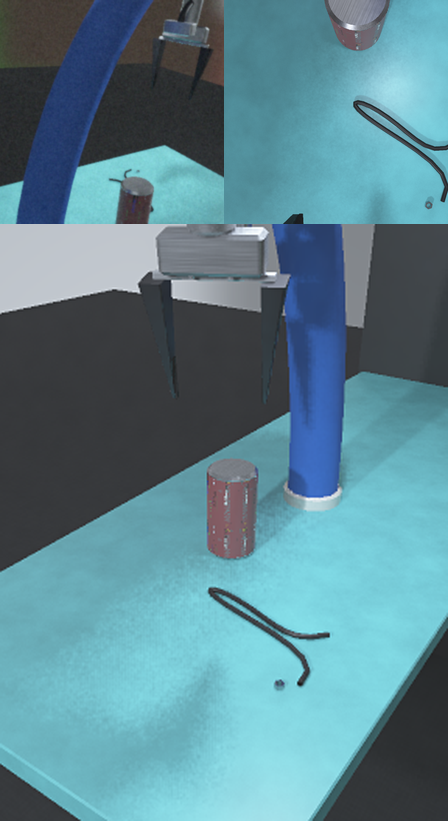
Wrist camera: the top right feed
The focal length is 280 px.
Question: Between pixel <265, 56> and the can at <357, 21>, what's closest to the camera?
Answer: can at <357, 21>

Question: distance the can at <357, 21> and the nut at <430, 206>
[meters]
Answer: 0.281

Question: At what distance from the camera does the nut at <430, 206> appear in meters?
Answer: 0.395

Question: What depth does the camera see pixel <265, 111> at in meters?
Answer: 0.413

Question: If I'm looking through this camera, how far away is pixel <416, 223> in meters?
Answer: 0.400

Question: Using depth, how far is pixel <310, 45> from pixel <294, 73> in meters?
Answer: 0.046

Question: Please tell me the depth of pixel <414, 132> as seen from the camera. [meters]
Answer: 0.395

